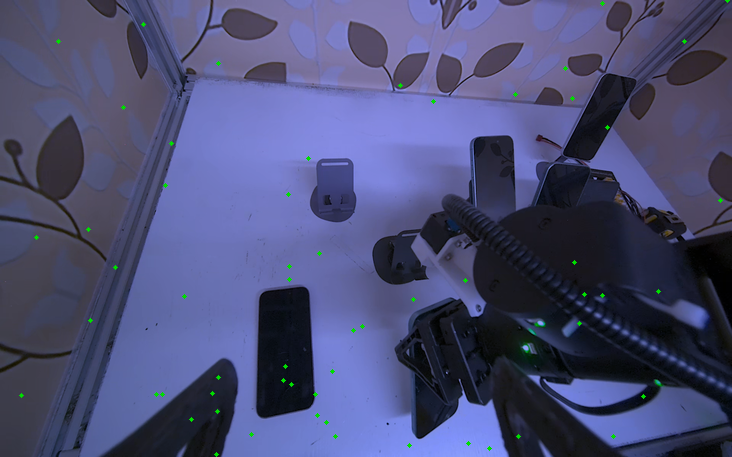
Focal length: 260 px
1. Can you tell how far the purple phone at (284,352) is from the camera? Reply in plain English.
The camera is separated from the purple phone at (284,352) by 0.343m.
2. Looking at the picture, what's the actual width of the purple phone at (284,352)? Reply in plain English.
From the image, the width of the purple phone at (284,352) is estimated at 0.072m.
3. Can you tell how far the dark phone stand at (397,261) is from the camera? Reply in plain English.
The distance between the camera and the dark phone stand at (397,261) comes out to 0.374m.
